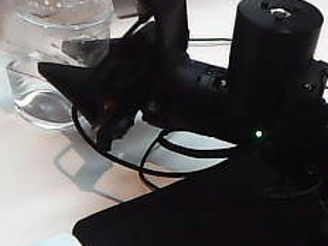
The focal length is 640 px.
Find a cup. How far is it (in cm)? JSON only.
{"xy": [52, 41], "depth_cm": 49.1}
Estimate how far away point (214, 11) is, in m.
0.77
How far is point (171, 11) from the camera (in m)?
0.48
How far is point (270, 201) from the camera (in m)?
0.56
